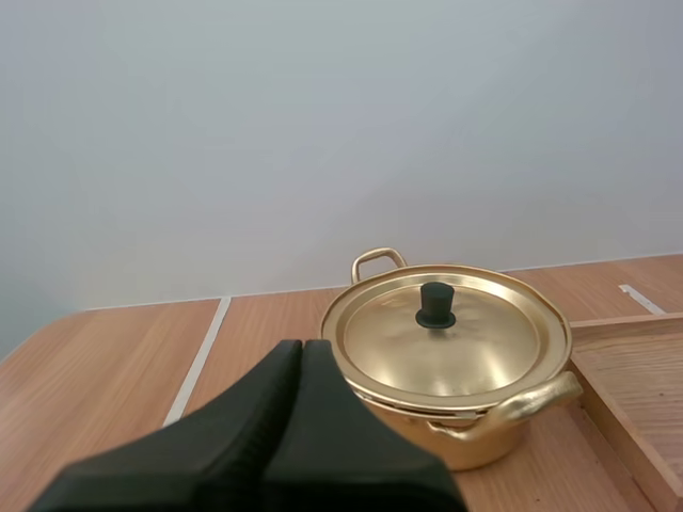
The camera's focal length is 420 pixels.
nearer the camera, the spot at pixel x=522, y=309 or the spot at pixel x=408, y=129 - the spot at pixel x=522, y=309
the spot at pixel x=260, y=90 z distance from camera - 41.2 cm
measured distance the spot at pixel x=432, y=92 to the spot at pixel x=522, y=309 - 23.8 cm
closer: the spot at pixel x=432, y=92 or the spot at pixel x=619, y=382 - the spot at pixel x=619, y=382
estimated depth of the spot at pixel x=340, y=130 - 43.2 cm
the spot at pixel x=646, y=205 camera distance - 47.5 cm
distance the spot at pixel x=408, y=129 to the spot at pixel x=340, y=130 - 7.0 cm
